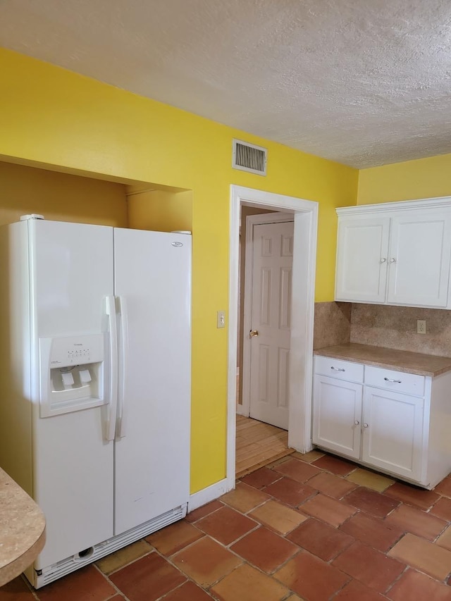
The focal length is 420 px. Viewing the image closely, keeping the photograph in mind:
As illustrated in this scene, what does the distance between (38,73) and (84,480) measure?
197cm

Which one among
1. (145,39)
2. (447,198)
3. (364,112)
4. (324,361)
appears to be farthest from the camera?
(324,361)

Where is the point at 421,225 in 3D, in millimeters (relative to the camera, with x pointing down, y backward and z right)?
(-555, -3141, 1454)

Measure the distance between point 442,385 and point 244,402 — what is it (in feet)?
6.68

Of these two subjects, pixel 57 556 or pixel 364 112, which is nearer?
pixel 57 556

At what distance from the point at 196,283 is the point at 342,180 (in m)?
1.87

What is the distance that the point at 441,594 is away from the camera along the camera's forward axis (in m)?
2.08

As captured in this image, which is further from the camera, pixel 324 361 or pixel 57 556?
pixel 324 361

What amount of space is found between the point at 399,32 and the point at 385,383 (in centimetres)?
230

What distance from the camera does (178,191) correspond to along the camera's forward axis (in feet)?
8.68

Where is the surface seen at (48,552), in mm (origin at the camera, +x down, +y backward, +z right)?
(1222, -2051, -857)

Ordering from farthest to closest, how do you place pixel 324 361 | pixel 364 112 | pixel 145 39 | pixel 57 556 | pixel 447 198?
pixel 324 361, pixel 447 198, pixel 364 112, pixel 57 556, pixel 145 39

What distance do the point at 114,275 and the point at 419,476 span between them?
250cm

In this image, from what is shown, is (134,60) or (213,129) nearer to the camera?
(134,60)

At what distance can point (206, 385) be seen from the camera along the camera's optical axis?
278 centimetres

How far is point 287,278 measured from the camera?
13.2ft

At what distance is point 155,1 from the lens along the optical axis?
4.76 ft

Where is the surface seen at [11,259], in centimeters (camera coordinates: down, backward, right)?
(-20, -206, -104)

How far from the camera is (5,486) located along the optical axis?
4.45 feet

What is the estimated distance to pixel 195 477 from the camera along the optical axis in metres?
2.77

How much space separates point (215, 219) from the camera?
2.74 m

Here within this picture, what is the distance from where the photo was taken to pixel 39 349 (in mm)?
1946

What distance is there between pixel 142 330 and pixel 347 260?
2057mm
